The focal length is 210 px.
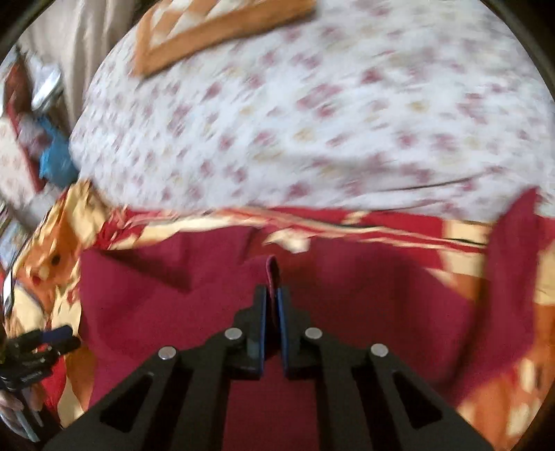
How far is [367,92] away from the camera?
0.737 feet

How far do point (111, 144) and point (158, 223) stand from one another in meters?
0.324

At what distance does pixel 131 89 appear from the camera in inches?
13.23

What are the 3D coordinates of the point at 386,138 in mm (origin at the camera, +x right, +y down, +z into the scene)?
(154, -128, 225)

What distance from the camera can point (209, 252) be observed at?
271 millimetres

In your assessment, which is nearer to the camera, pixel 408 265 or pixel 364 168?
pixel 408 265

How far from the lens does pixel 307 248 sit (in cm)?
25.2

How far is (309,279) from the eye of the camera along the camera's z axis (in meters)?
0.213

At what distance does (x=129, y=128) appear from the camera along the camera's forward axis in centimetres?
39.9

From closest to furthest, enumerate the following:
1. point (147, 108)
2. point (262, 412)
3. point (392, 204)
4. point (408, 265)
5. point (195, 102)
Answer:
1. point (262, 412)
2. point (408, 265)
3. point (392, 204)
4. point (195, 102)
5. point (147, 108)

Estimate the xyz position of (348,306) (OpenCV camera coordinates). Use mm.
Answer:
(72, 63, 176)

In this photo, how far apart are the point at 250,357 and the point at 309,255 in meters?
0.182

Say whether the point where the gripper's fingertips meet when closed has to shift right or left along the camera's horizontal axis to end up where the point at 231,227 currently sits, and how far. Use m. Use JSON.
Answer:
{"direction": "left", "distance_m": 0.054}

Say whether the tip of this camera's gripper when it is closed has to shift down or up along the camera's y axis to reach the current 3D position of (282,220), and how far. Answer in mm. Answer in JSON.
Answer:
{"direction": "up", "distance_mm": 60}

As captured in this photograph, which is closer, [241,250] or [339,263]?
[339,263]

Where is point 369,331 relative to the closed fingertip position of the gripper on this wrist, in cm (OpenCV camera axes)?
(8.3, 4.2, 2.0)

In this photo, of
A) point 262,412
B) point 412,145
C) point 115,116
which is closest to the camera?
point 262,412

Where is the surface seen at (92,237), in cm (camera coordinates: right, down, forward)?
(-45.6, 0.3, 41.3)

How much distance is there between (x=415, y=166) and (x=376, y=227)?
99 mm

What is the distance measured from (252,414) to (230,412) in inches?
0.60

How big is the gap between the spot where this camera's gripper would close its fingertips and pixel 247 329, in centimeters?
4.9

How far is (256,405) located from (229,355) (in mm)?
78

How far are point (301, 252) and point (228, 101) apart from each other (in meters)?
0.267

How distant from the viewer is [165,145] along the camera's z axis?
1.173ft

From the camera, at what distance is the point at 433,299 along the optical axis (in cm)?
15.0

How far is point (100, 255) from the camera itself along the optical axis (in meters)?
0.203

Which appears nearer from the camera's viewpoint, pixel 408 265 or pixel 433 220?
pixel 408 265
